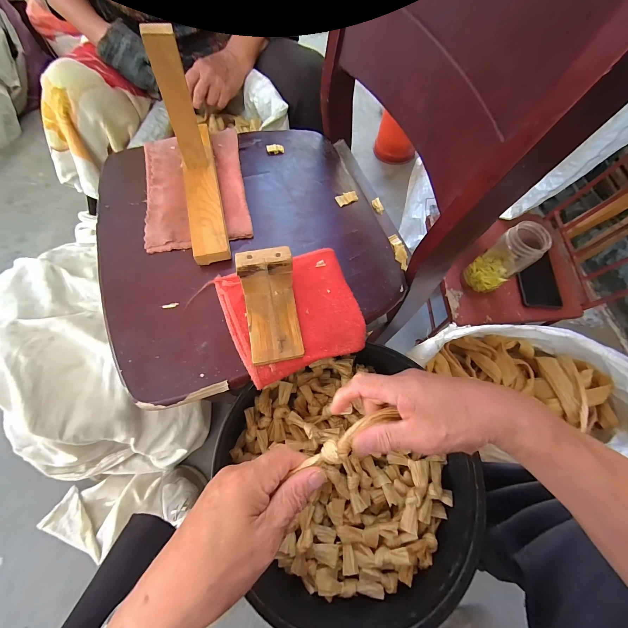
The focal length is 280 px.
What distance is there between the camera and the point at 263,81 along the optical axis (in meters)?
0.569

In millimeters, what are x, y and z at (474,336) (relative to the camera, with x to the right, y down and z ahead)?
(364, 50, 628)

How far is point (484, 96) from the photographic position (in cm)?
23.9

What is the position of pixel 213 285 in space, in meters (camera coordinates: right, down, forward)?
(-0.135, -0.038, 0.372)

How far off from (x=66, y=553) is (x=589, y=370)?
3.701 ft

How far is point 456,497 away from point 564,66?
45.0 centimetres

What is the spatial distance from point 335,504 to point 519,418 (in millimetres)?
274

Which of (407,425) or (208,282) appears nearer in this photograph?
(407,425)

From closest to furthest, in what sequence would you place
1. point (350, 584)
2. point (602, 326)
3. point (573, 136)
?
point (573, 136) → point (350, 584) → point (602, 326)

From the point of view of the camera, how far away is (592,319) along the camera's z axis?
2.715 ft

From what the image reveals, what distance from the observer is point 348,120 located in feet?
1.621

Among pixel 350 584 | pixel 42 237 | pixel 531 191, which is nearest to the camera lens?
pixel 350 584

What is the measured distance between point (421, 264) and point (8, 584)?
3.170ft

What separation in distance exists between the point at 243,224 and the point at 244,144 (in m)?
0.180

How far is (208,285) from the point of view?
0.371 metres

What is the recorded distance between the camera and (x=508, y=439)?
21.7 cm

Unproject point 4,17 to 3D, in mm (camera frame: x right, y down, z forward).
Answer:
(-1152, -1103, 1031)

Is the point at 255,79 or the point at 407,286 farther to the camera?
the point at 255,79

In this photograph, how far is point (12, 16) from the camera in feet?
3.598

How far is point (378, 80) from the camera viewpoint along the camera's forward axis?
0.362 m

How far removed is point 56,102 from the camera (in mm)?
493

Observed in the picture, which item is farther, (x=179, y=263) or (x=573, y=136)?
(x=179, y=263)

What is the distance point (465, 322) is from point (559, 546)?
357mm
